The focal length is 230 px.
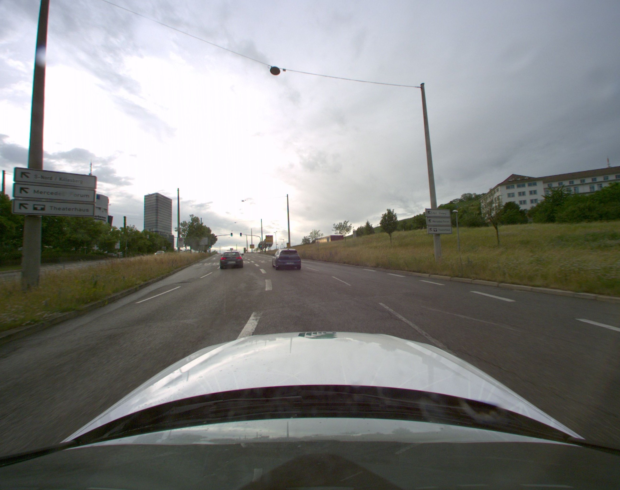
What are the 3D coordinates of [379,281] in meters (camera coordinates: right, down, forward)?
(2.78, 1.59, 9.87)

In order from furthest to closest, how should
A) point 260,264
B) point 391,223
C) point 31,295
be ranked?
point 391,223, point 260,264, point 31,295

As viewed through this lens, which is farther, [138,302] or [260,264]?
[260,264]

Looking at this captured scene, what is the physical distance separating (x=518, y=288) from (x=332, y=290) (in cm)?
658

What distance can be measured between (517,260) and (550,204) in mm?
57336

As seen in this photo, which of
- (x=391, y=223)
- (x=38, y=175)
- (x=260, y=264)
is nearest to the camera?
(x=38, y=175)

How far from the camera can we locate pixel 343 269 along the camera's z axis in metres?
15.8

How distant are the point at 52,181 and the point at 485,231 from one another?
4075 cm

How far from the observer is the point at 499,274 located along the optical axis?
30.7ft

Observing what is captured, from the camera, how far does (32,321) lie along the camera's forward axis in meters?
4.85

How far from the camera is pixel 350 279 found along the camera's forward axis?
35.3 feet

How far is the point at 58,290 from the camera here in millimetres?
6352

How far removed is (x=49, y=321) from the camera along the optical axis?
5101 mm

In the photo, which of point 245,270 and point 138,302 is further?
point 245,270

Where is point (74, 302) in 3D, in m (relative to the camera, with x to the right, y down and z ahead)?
(-6.61, 1.60, 6.38)

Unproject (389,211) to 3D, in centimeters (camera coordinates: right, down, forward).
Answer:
(1074, -453, 3304)

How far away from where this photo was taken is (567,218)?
32481 mm

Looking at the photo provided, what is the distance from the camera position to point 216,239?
79298 millimetres

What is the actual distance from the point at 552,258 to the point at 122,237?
8871 centimetres

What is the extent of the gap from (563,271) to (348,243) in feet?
132

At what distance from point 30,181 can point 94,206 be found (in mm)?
1792

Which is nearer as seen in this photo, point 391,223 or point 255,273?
point 255,273

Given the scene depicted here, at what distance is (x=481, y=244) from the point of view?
75.5ft
